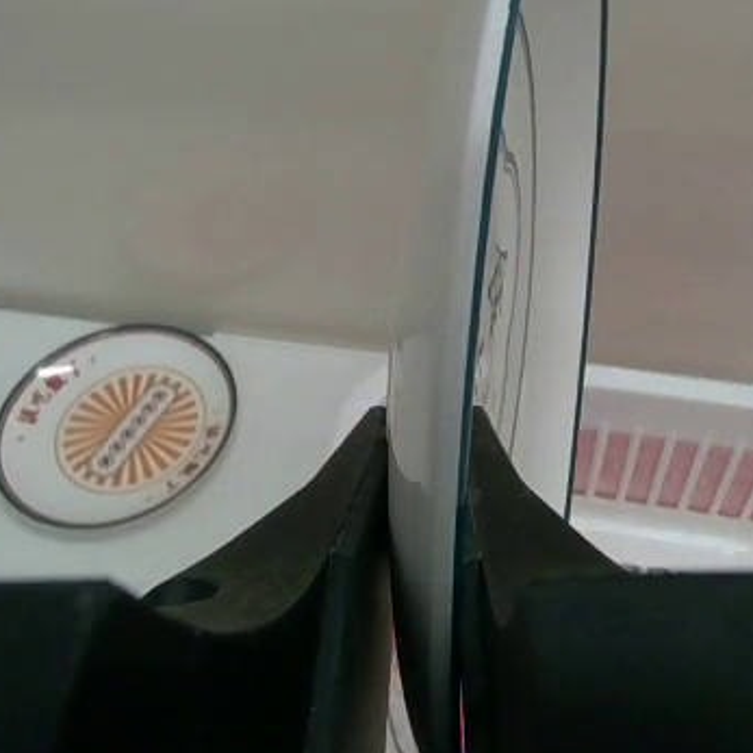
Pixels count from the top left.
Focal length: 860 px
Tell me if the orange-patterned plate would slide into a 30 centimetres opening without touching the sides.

yes

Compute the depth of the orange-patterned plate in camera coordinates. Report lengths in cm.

64.4 centimetres

